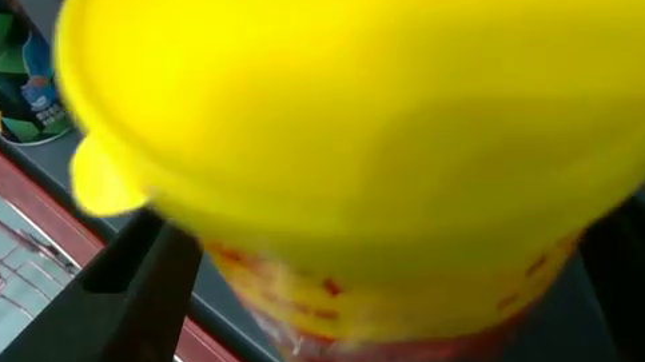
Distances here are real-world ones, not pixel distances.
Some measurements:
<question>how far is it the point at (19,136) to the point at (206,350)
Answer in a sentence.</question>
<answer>The direct distance between the point at (19,136) and the point at (206,350) works out to 216 mm.</answer>
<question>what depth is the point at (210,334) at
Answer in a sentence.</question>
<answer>The point at (210,334) lies at roughly 244 mm from the camera.</answer>
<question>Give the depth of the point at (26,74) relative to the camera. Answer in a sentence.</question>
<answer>Along the camera's viewing axis, the point at (26,74) is 299 mm out.</answer>
